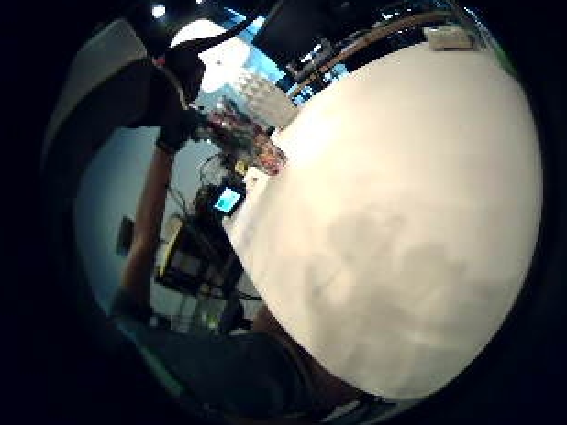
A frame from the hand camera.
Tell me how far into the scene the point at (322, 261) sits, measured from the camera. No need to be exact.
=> about 165 mm
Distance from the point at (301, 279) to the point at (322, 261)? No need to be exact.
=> about 36 mm
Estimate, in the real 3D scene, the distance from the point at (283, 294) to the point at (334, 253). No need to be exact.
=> about 90 mm
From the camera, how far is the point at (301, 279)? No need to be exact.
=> about 174 mm
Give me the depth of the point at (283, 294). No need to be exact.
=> about 182 mm
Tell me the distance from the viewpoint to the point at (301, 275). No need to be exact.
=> about 177 mm
